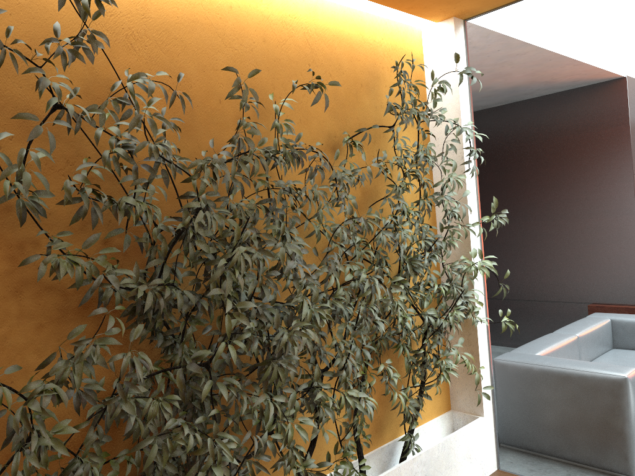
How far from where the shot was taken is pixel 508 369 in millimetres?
3933

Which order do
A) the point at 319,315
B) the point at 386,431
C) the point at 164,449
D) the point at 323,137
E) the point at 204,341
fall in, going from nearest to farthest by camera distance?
1. the point at 164,449
2. the point at 319,315
3. the point at 204,341
4. the point at 323,137
5. the point at 386,431

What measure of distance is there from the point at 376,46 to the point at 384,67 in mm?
130

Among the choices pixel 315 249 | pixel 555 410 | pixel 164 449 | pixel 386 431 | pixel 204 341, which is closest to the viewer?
pixel 164 449

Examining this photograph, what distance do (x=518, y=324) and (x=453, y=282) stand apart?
3.96m

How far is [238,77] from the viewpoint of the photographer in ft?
7.33

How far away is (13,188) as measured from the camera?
1.81 meters

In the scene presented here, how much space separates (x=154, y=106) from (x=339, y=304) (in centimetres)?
117

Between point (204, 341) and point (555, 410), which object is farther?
point (555, 410)

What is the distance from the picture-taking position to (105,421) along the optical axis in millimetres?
1879

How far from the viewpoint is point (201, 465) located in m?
2.26

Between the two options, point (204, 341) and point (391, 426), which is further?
point (391, 426)

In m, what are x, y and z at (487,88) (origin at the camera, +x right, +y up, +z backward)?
(1.77, 1.55, -5.73)

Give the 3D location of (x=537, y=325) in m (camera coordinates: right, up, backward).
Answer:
(2.64, -1.06, -6.61)

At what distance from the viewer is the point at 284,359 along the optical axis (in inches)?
83.3

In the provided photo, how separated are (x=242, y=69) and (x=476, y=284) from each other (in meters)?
2.02

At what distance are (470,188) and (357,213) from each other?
878mm

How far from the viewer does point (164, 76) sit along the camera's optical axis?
239cm

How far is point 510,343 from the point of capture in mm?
6890

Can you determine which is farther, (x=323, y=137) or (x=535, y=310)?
(x=535, y=310)

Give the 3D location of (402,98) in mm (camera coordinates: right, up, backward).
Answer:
(481, 791, -3126)

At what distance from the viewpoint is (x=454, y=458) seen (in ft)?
11.0

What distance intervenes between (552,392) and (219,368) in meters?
2.47
